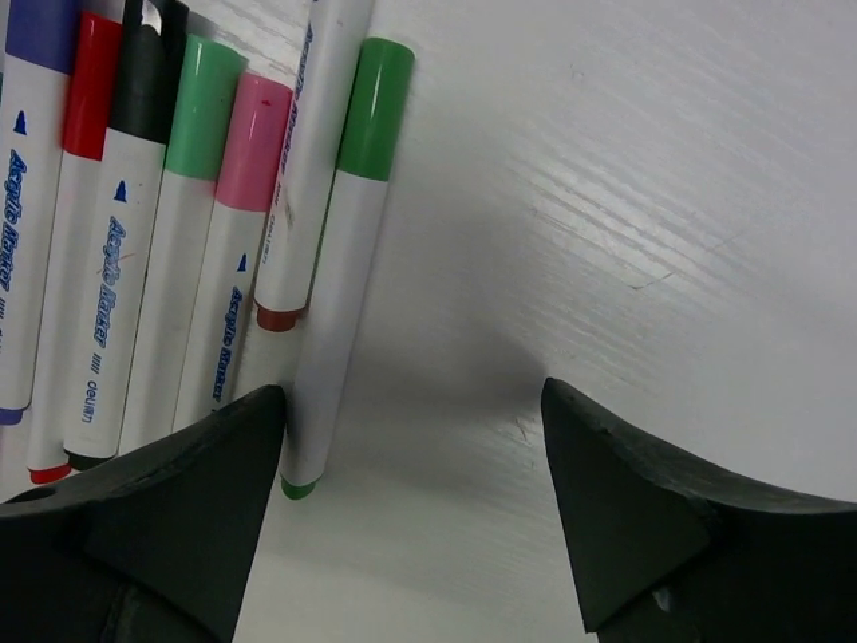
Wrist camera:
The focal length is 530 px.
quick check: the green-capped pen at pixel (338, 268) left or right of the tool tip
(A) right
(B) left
B
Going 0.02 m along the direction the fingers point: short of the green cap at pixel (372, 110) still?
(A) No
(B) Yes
B
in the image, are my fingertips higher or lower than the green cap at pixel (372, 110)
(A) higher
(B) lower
B
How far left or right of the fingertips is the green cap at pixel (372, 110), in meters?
Left by 0.008 m
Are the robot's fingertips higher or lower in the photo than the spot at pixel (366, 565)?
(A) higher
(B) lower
A
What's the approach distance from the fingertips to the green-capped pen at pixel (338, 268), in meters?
0.019 m
